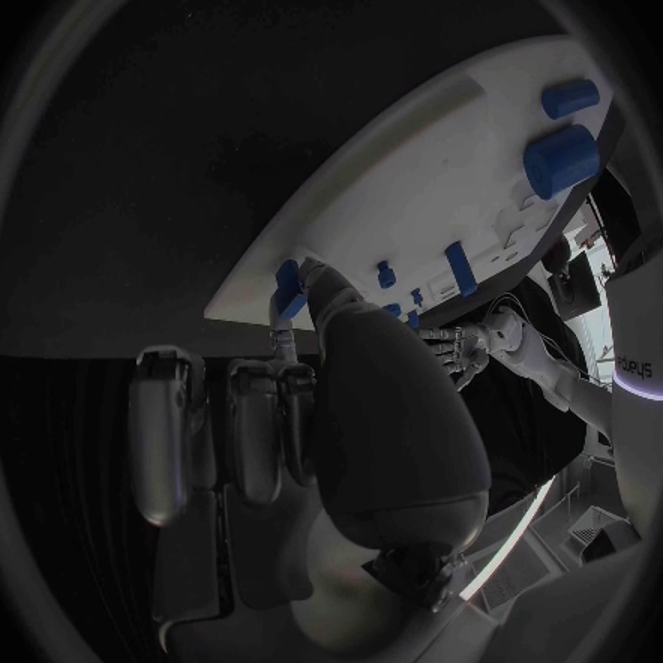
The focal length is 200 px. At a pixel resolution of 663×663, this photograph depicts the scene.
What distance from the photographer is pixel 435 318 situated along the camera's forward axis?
1.904ft

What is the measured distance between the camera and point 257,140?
2.69 inches

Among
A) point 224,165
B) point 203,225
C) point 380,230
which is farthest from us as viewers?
point 380,230

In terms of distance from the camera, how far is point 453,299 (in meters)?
0.418

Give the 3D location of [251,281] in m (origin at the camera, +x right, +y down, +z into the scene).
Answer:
(-0.060, -0.030, 0.141)

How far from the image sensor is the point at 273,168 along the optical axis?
0.083 metres

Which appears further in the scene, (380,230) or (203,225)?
(380,230)

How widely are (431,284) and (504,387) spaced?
122.1 centimetres

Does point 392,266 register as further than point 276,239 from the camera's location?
Yes

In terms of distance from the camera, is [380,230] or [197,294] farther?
[197,294]

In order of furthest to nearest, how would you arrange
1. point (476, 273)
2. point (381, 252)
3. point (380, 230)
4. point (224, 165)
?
point (476, 273) > point (381, 252) > point (380, 230) > point (224, 165)

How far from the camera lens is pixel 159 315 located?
0.138 m

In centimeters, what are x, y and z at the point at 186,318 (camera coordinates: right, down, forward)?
(-13.4, -1.0, 15.8)

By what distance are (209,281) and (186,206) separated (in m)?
0.060

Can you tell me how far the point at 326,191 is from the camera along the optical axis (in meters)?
0.088

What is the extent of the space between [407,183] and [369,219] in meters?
0.026

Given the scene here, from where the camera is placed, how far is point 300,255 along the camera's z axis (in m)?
0.135

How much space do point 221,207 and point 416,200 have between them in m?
0.105

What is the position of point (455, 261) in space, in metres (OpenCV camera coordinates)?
(0.107, -0.049, 0.152)

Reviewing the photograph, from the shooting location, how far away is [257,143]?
0.228 ft

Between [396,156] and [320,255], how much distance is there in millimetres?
64

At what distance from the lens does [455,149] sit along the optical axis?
2.78 inches
